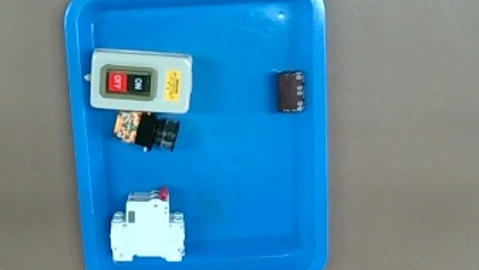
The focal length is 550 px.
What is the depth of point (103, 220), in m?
0.599
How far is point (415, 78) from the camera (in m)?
0.596
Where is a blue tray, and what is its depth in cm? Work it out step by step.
Pixel: (245, 172)
Endpoints: (74, 143), (326, 129)
Apparent span = sqrt((326 - 74)**2 + (143 - 129)**2) = 252 px
Real span ~ 26.4 cm
Depth = focal length * real span / apparent span = 550 * 26.4 / 252 = 57.6 cm
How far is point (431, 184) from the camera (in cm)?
61.7
